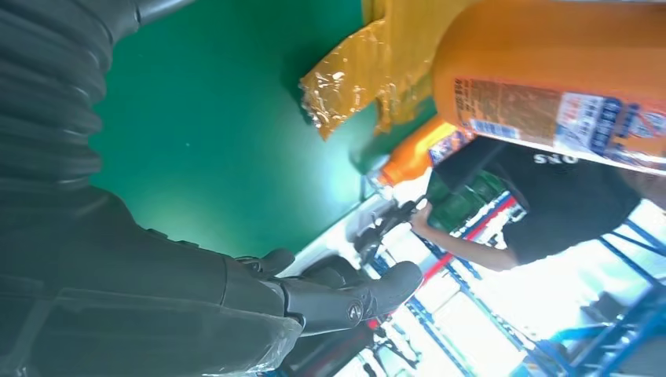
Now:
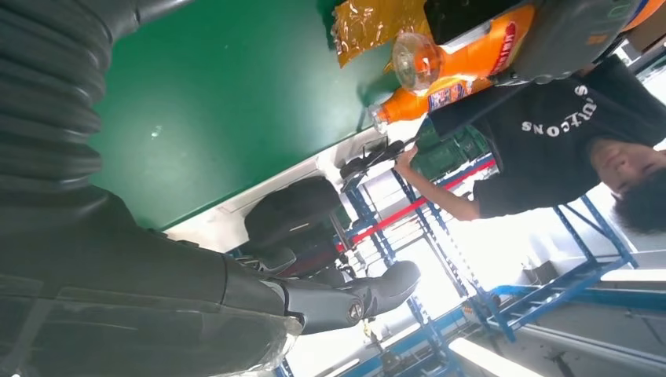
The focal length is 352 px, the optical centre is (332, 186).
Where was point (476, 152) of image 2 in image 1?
[492, 193]
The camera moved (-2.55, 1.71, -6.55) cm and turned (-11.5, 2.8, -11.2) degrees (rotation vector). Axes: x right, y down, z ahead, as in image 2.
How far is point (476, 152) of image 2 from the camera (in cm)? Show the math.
Match in image 1: (492, 193)
Lens distortion: small
Corrected for the turn = (492, 193) rotated by (11.5, -2.8, 11.2) degrees = (475, 152)
Parallax in x = 475 − 476 = -1 px, too small to triangulate
Depth ≈ 265.7 cm
